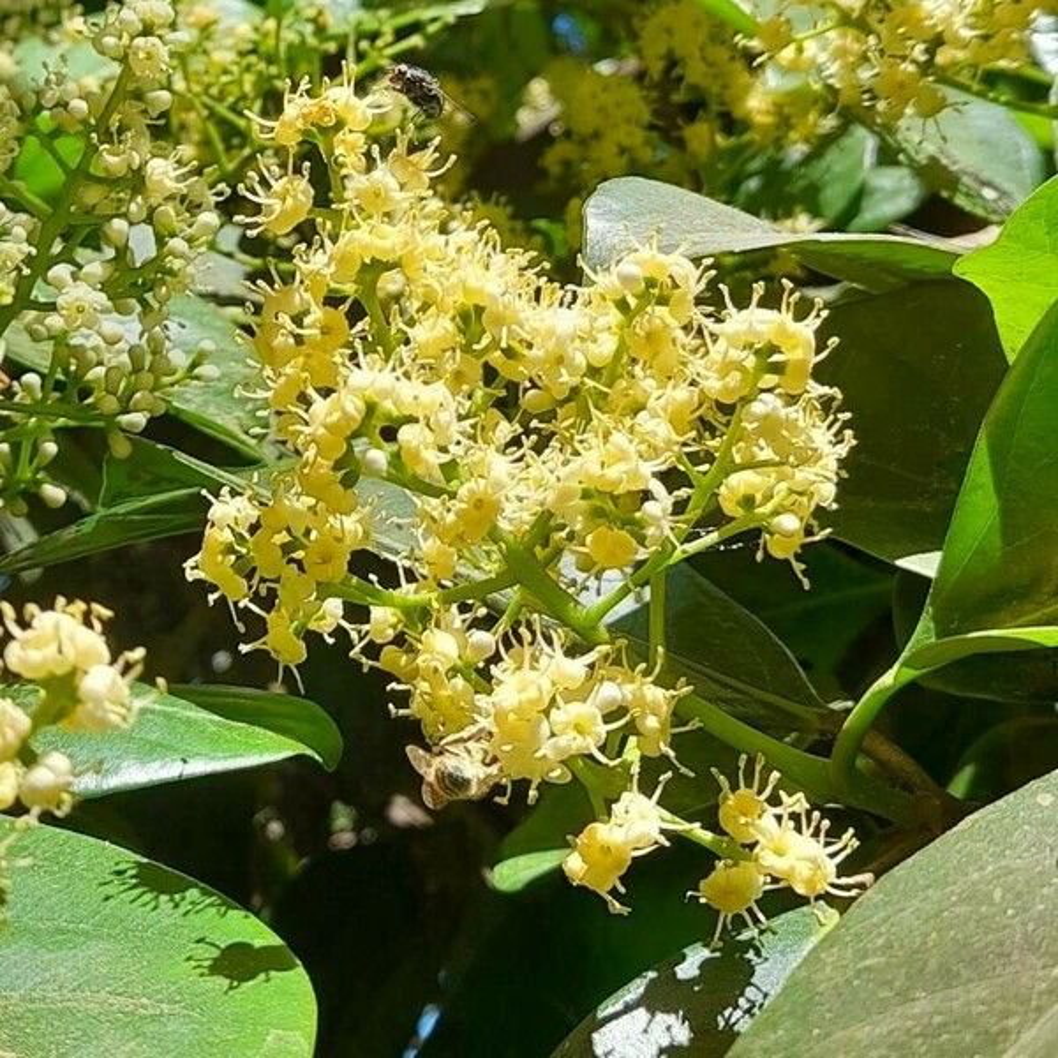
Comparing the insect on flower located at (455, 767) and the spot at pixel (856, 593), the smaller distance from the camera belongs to the insect on flower located at (455, 767).
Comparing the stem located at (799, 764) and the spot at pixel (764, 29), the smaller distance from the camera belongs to the stem located at (799, 764).
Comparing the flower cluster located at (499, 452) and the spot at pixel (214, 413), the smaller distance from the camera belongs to the flower cluster located at (499, 452).
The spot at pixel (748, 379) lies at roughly 37.3 cm from the camera.
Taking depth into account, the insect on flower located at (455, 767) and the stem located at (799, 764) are 5.6 cm apart.
